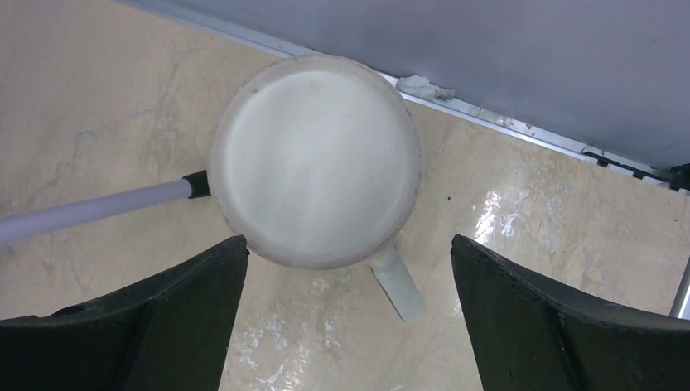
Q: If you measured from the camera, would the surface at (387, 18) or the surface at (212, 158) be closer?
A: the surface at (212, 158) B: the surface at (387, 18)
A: A
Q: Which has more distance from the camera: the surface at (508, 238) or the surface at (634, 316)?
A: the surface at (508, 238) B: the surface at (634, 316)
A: A
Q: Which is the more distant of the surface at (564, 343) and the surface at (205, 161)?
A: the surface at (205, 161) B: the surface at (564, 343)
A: A
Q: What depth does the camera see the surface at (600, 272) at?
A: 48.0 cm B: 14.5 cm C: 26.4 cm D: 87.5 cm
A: C
